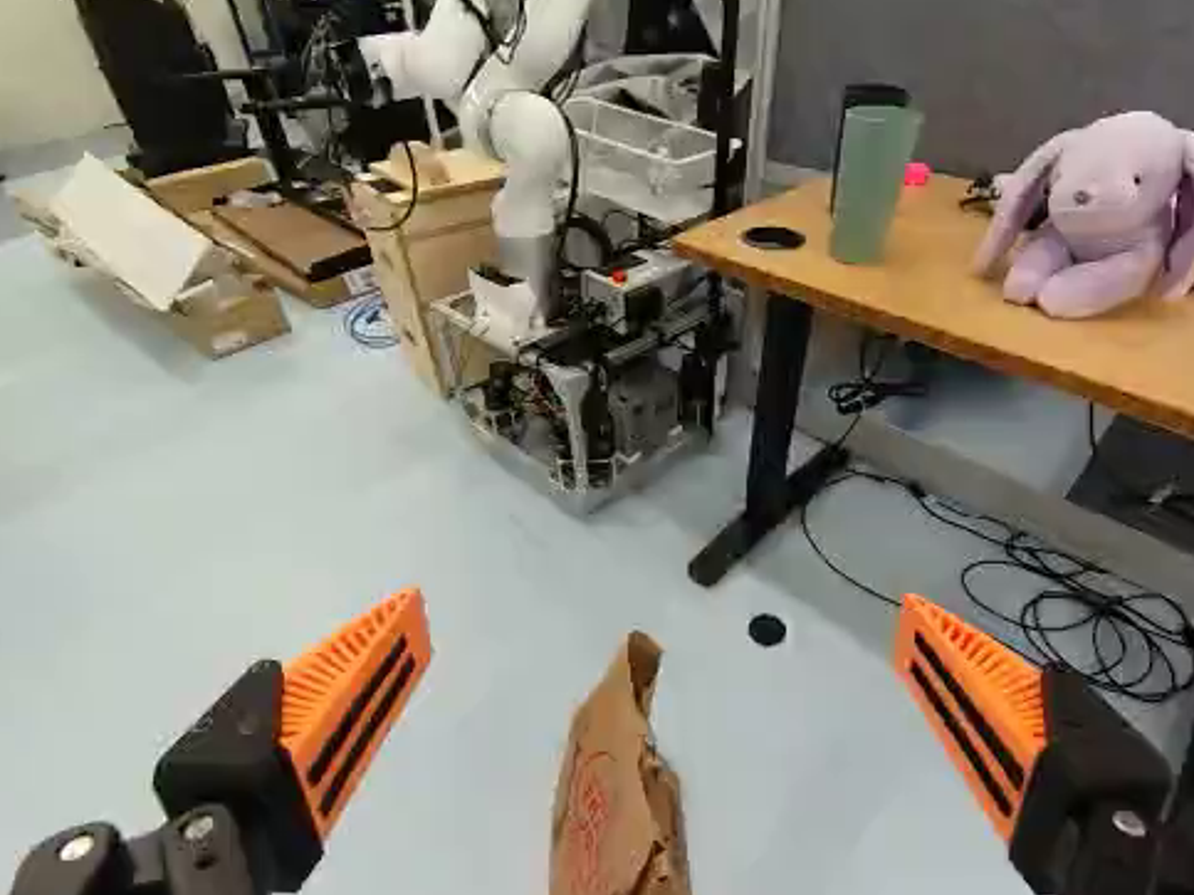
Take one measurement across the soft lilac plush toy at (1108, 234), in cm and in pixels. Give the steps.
Real span ≈ 18.2 cm
Edge pixels: (1090, 124), (1119, 302)
Span in pixels = √((1119 − 1090)² + (302 − 124)²) = 180 px
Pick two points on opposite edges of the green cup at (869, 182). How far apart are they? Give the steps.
Real span ≈ 7.8 cm
Edge pixels: (836, 174), (898, 189)
Span in pixels = √((898 − 836)² + (189 − 174)²) = 64 px
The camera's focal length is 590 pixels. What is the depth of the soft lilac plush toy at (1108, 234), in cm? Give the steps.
Depth = focal length × real span / span in pixels = 590 × 18.2 / 180 = 59.7 cm
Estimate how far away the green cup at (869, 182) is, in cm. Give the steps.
Depth = focal length × real span / span in pixels = 590 × 7.8 / 64 = 71.9 cm
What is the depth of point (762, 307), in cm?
142.2
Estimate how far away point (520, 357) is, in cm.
115.4
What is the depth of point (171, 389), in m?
1.79
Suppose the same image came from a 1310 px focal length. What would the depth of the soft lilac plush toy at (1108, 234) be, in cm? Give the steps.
Depth = focal length × real span / span in pixels = 1310 × 18.2 / 180 = 132.5 cm
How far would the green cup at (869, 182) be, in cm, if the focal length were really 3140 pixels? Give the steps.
Depth = focal length × real span / span in pixels = 3140 × 7.8 / 64 = 382.7 cm
